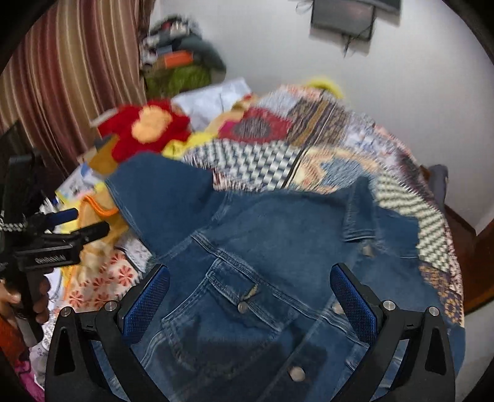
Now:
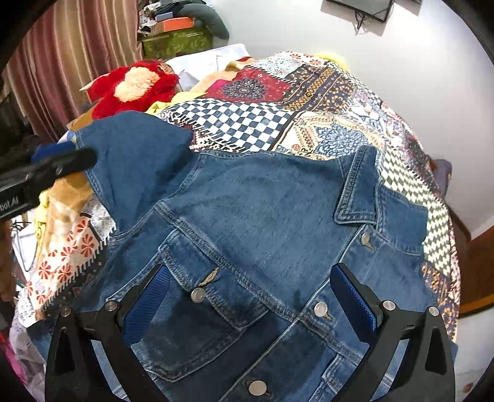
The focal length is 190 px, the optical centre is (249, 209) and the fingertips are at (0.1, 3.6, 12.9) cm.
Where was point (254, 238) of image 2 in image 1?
[281, 259]
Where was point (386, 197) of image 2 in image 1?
[381, 215]
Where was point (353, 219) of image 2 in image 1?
[356, 236]
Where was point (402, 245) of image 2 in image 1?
[398, 251]
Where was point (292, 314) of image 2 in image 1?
[317, 314]
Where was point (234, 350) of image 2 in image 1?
[275, 346]
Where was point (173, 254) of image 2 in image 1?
[220, 278]
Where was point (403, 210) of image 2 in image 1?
[396, 223]
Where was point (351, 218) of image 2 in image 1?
[354, 235]
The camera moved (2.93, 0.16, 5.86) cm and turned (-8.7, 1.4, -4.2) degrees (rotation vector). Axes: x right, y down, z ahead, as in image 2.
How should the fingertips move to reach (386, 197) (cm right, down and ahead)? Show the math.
In image 1: (381, 215)
Lens distortion: too large to triangulate
Depth ≈ 21.5 cm
Right of the camera ≈ 19.2 cm
Down from the camera ≈ -1.6 cm
From the fingertips = (right, down, depth) - fingertips = (19.2, -1.6, 21.5) - (0.1, 3.6, 12.9) = (19.1, -5.2, 8.6) cm
Between the fingers? no
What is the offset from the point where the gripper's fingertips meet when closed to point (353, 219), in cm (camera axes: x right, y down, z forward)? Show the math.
In image 1: (356, 236)
Lens distortion: too large to triangulate
Depth ≈ 20.0 cm
Right of the camera ≈ 12.3 cm
Down from the camera ≈ 1.1 cm
From the fingertips = (right, down, depth) - fingertips = (12.3, 1.1, 20.0) - (0.1, 3.6, 12.9) = (12.2, -2.5, 7.1) cm
Between the fingers? no
